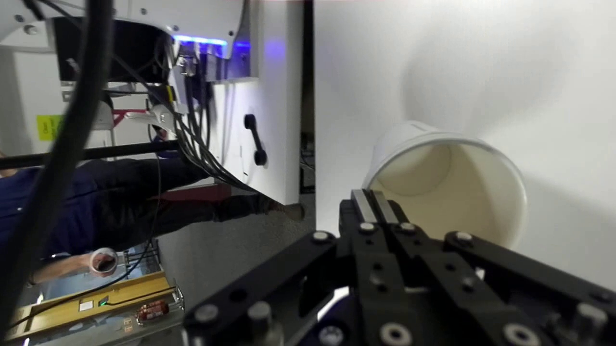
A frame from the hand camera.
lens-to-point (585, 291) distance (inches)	3.6
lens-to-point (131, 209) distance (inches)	59.9
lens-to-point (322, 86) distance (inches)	14.8
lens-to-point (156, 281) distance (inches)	223.4
